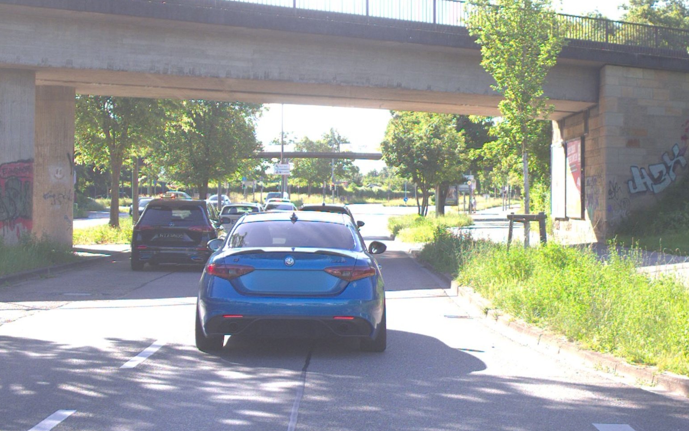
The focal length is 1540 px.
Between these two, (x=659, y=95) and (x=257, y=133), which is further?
(x=257, y=133)

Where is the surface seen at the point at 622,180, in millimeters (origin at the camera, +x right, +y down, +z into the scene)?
(8554, -1072, 47231)

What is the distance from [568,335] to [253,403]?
6.15 meters

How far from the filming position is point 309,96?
46.0m

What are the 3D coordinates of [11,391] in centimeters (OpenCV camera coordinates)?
(-259, 136, 1194)

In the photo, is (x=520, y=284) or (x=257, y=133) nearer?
(x=520, y=284)

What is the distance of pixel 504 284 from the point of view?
73.4 ft

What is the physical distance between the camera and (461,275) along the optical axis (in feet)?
97.8

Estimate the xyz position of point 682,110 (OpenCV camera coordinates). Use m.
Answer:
(10.87, -3.34, 49.23)

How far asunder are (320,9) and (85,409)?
29745 mm

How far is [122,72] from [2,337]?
21341 mm

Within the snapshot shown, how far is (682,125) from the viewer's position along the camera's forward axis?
49.2 metres

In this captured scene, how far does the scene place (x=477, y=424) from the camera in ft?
35.0

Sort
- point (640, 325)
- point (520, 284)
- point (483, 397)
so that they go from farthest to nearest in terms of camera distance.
point (520, 284), point (640, 325), point (483, 397)

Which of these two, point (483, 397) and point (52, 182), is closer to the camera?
point (483, 397)

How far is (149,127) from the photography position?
56.6 meters

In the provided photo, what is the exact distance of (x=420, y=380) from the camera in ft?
43.2

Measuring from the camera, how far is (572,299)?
18036mm

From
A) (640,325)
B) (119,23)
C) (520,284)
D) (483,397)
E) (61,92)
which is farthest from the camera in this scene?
(61,92)

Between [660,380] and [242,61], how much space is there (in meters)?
26.5

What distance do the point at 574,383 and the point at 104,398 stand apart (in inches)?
166

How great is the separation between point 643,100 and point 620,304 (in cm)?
3319

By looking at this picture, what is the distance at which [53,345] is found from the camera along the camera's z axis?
1563 cm
